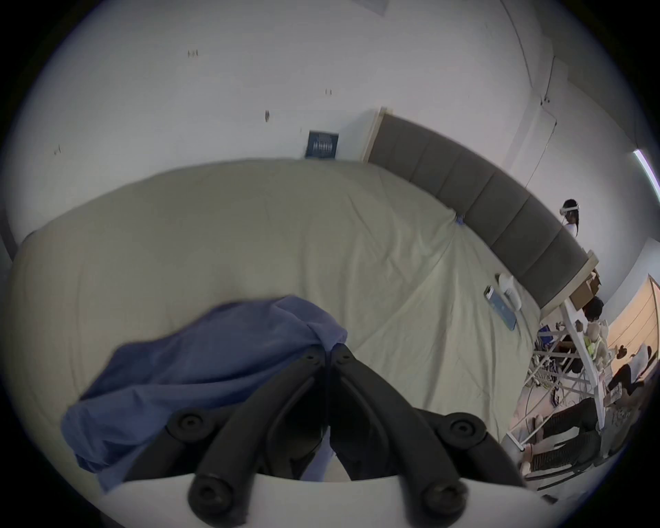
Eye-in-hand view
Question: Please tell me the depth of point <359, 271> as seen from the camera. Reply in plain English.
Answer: Point <359, 271> is at a depth of 34.5 cm.

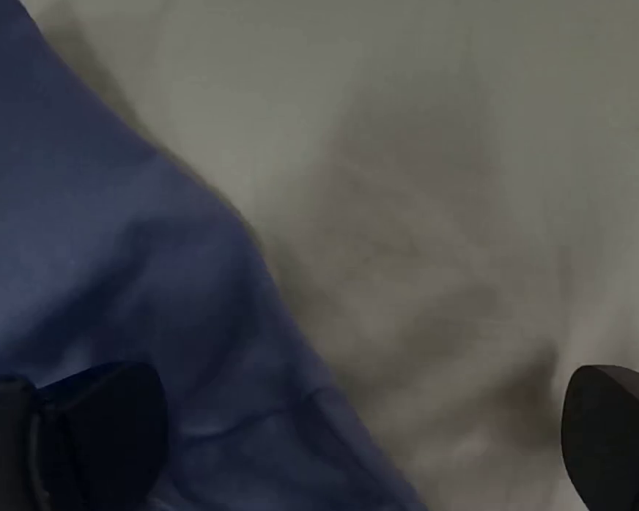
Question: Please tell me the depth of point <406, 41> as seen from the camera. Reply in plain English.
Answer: Point <406, 41> is at a depth of 12.7 cm.

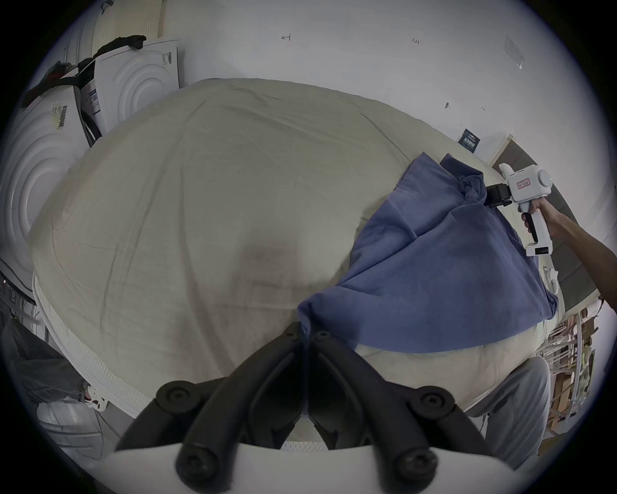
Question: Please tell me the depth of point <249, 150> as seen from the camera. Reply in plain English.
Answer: Point <249, 150> is at a depth of 21.8 cm.

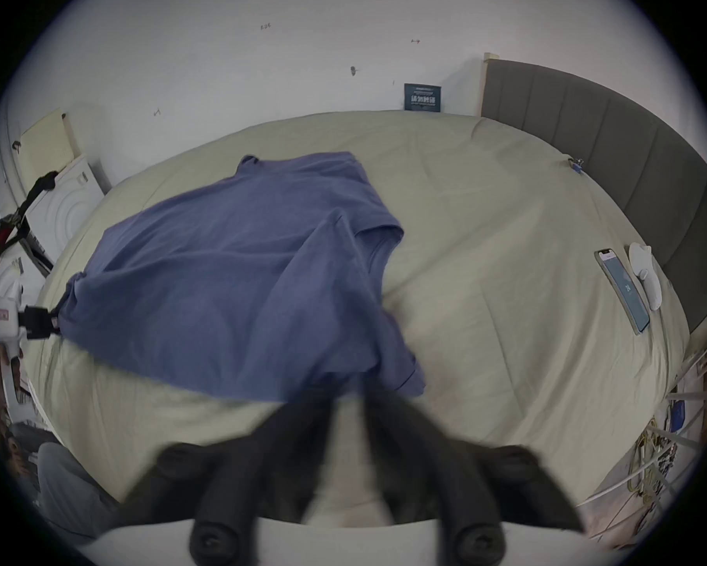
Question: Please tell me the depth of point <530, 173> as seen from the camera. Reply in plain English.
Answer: Point <530, 173> is at a depth of 30.0 cm.

